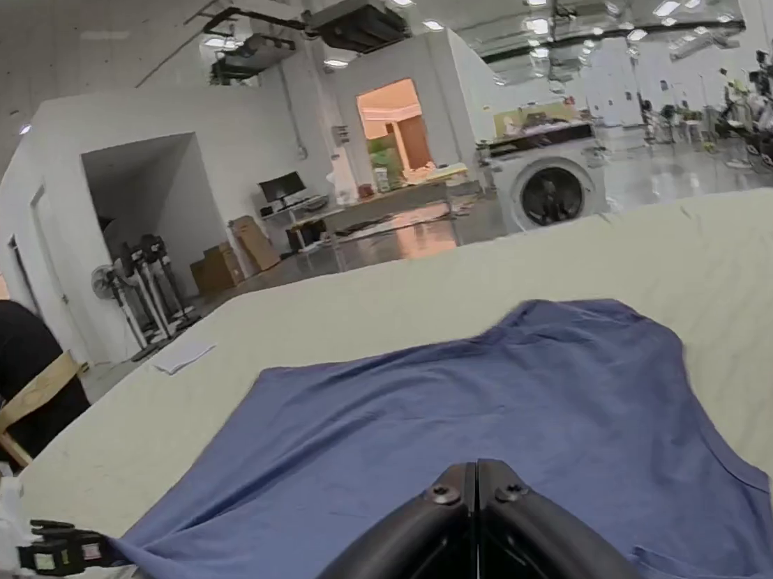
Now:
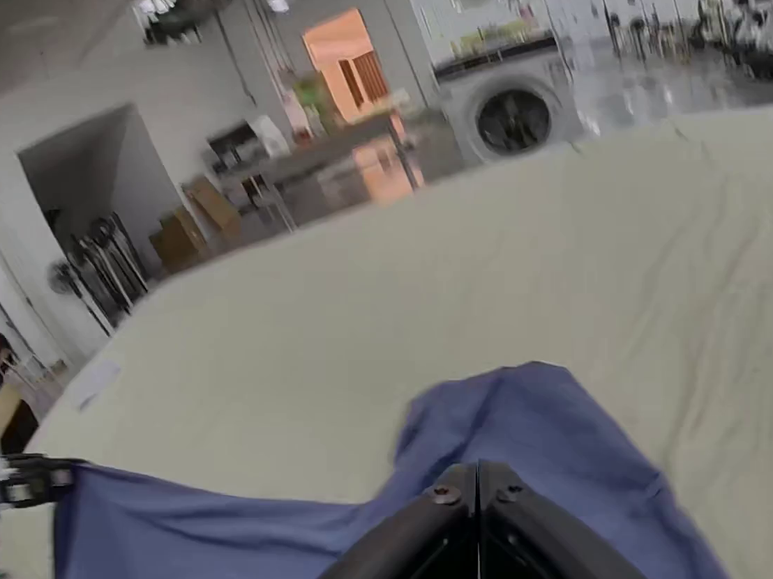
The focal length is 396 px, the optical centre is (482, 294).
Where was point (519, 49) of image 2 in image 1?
[557, 131]
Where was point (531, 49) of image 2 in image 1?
[569, 133]
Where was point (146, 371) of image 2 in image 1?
[251, 345]
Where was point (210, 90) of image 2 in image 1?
[265, 136]
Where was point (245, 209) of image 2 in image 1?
[286, 255]
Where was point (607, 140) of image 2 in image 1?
[626, 213]
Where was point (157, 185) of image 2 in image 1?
[205, 217]
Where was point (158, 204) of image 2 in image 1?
[204, 236]
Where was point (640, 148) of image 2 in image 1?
[652, 219]
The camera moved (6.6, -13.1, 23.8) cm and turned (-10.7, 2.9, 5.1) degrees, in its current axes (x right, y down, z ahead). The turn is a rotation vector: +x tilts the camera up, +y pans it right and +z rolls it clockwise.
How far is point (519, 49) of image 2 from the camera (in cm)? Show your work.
Same point in image 1: (557, 131)
Lens distortion: too large to triangulate
Estimated depth ≈ 155.1 cm
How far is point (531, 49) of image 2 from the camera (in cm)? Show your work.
Same point in image 1: (569, 133)
Lens distortion: too large to triangulate
Estimated depth ≈ 155.0 cm
